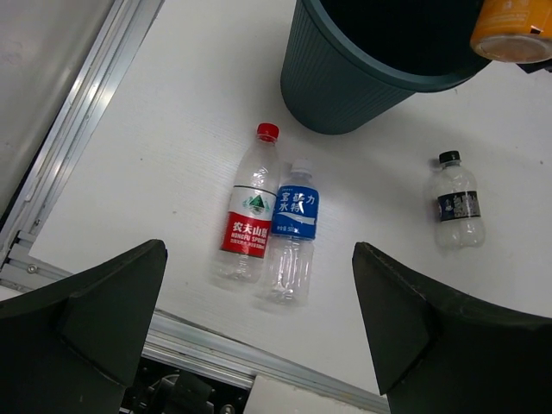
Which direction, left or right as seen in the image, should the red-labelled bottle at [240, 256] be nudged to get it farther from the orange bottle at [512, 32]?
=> Left
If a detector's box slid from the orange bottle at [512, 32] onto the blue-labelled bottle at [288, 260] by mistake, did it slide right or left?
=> Left
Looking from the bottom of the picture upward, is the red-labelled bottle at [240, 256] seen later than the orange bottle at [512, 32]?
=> No
